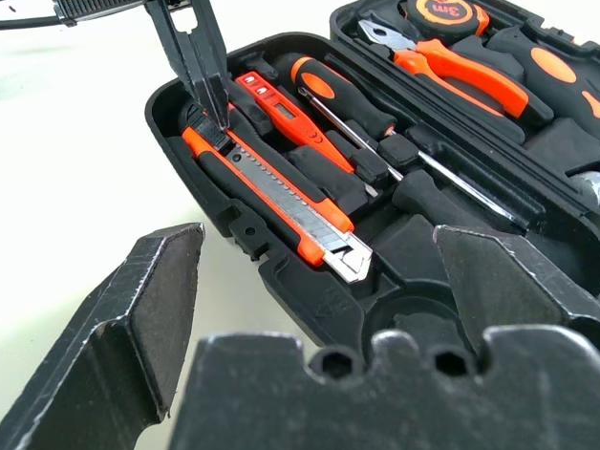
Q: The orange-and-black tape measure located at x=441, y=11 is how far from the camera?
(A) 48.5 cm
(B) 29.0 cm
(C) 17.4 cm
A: (B)
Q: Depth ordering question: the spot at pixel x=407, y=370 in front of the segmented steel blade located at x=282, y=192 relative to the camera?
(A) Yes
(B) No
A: (A)
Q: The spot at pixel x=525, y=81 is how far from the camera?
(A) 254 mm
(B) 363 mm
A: (A)
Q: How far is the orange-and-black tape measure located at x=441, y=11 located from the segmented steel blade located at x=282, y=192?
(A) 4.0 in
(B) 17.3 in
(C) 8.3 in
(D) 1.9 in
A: (C)
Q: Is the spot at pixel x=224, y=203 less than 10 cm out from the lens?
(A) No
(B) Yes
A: (A)
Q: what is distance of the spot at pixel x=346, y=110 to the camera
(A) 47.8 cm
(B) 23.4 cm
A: (B)
